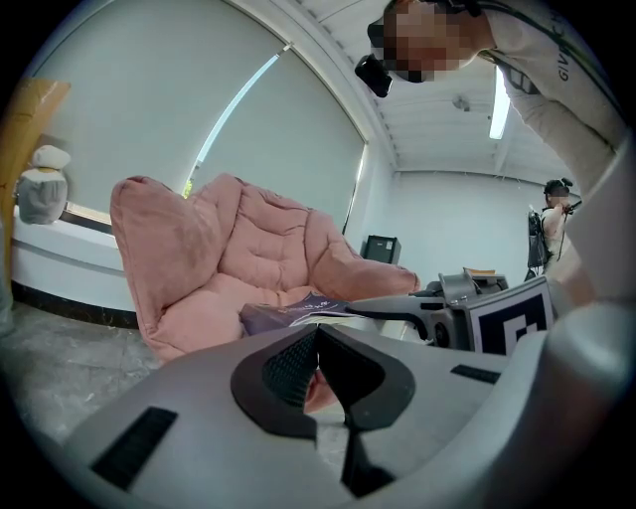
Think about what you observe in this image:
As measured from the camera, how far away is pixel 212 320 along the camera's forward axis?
15.8cm

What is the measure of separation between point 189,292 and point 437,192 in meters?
3.251

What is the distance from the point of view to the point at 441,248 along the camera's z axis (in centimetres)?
199.6

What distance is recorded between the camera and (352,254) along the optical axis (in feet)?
1.904

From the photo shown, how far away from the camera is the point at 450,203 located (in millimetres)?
1990

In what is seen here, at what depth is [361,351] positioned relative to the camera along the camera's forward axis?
6.7cm

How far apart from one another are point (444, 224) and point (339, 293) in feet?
8.739

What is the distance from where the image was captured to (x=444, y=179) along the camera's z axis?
6.807 feet

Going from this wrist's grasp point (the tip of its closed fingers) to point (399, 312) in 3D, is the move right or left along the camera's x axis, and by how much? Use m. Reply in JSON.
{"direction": "right", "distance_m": 0.074}

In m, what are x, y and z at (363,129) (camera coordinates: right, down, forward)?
(0.682, -1.775, 1.772)

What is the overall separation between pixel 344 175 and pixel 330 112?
0.771 metres

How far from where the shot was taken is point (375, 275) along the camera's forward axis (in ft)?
1.182

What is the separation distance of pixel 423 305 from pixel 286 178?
126.9cm

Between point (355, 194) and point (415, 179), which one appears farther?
point (415, 179)

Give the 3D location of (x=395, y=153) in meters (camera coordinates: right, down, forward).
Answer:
(1.467, -1.833, 2.315)

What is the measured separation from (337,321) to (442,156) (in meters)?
3.370

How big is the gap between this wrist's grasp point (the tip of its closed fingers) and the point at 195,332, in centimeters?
14.3

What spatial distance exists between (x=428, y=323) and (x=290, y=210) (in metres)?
0.725

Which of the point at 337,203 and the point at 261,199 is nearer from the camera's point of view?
the point at 261,199

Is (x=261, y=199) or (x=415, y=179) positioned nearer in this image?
(x=261, y=199)

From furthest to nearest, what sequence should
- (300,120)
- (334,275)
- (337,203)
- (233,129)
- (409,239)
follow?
(409,239) > (337,203) > (300,120) > (233,129) > (334,275)

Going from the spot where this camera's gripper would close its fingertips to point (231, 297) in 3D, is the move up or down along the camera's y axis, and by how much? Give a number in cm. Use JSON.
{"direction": "down", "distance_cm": 4.7}

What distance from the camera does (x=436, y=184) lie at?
2156 mm

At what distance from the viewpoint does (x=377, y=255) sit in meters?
1.778

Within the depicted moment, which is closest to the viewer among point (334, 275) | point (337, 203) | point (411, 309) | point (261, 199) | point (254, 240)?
point (411, 309)

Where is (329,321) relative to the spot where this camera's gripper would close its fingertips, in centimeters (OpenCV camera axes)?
(0.5, 1.3, 2.5)

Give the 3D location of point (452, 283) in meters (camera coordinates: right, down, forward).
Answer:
(0.120, 0.028, 0.104)
